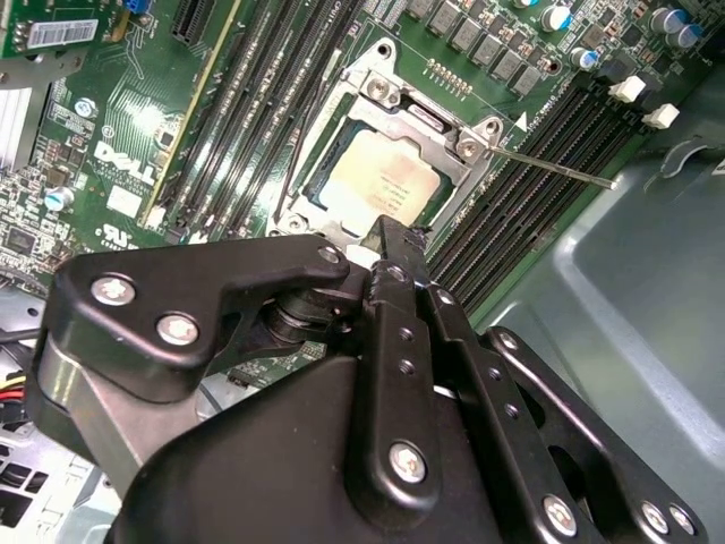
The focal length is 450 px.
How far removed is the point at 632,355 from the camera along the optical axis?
160mm

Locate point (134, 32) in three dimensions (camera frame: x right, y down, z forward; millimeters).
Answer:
(-87, -91, 170)

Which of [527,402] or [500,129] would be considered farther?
[500,129]

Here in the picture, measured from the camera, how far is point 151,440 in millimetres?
62

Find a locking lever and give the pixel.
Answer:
(556, 168)

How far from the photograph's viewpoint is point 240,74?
0.18m

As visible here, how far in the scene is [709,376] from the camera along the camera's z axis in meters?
0.14

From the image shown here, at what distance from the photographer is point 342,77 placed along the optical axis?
0.588 feet

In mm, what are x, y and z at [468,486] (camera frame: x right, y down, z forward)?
(17, 35, 72)

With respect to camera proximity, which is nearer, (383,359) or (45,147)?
(383,359)

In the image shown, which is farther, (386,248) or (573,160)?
(573,160)

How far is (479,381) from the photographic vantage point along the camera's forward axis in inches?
3.50

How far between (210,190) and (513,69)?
0.448 feet

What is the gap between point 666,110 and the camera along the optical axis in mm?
172

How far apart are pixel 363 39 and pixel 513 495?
0.538 feet

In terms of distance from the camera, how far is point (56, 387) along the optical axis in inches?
2.73

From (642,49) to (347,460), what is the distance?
0.20 meters

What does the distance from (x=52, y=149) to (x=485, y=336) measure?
0.19 metres
